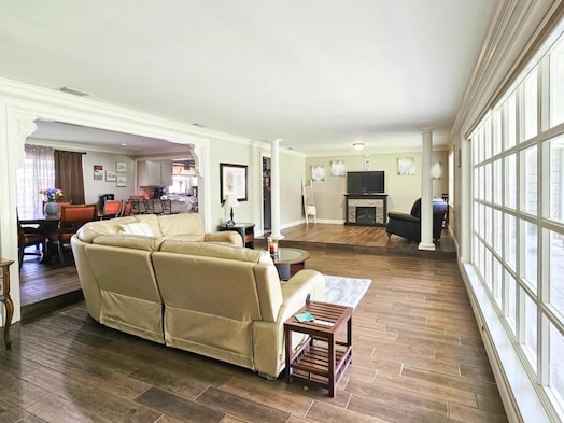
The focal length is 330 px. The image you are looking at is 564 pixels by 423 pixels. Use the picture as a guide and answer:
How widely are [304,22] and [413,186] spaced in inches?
326

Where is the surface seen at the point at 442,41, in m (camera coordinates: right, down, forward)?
(1.15, -1.23, 2.37)

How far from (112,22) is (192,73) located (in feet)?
3.22

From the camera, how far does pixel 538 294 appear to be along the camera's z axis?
1.67m

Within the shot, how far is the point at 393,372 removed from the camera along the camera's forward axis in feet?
7.76

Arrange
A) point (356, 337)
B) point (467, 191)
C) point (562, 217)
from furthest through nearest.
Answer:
point (467, 191)
point (356, 337)
point (562, 217)

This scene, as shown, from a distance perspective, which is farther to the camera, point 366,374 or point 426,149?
point 426,149

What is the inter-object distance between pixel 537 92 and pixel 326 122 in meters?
3.72

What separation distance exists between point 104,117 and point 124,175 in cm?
596

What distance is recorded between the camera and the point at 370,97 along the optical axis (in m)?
3.85

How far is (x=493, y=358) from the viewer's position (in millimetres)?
2333

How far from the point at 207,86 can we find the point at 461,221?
159 inches

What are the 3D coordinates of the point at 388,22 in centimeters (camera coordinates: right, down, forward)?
(67, -120, 207)

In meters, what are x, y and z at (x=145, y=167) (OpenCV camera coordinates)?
(-4.12, -1.34, 9.80)

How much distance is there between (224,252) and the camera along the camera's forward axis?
2220 millimetres

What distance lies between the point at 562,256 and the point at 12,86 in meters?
4.36

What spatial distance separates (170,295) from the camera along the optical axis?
2505 millimetres

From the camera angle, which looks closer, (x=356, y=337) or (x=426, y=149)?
(x=356, y=337)

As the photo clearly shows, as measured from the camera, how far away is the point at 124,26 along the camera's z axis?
203cm

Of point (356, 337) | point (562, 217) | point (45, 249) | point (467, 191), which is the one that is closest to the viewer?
point (562, 217)

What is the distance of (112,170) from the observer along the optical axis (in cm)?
909

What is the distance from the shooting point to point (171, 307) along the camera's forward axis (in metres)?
2.56

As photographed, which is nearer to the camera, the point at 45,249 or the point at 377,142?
the point at 45,249
